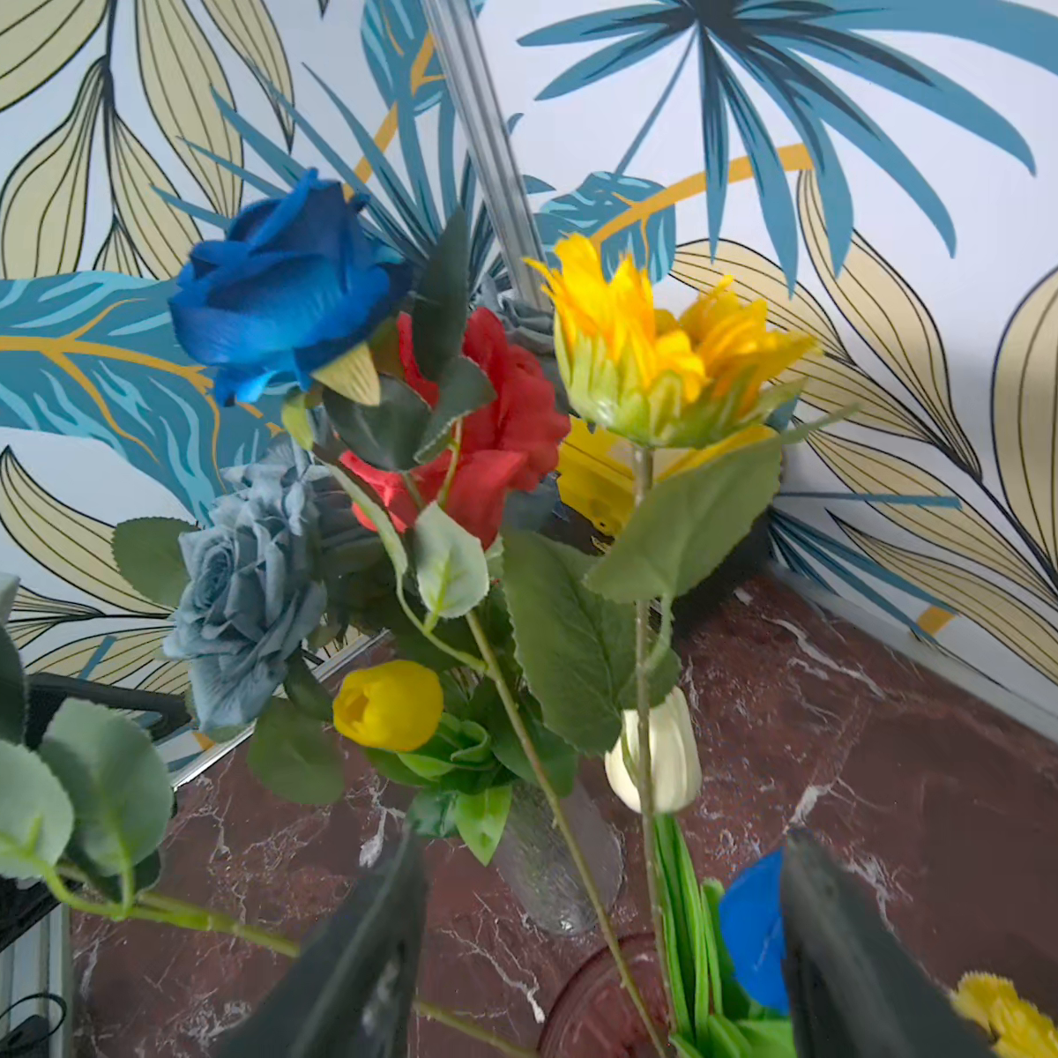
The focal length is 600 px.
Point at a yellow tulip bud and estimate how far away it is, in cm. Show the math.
Location: (387, 704)
Endpoints: (338, 693), (442, 716)
Size in pixels = sqrt((442 - 338)^2 + (716 - 693)^2) = 107 px
Actual size ≈ 4.1 cm
Distance from the camera = focal length * actual size / size in pixels = 600 * 4.1 / 107 = 23.0 cm
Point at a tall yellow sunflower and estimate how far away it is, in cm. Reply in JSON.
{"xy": [660, 348], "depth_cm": 14.1}
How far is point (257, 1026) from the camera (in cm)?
6.1
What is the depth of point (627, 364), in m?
0.149
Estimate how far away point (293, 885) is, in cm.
52.9
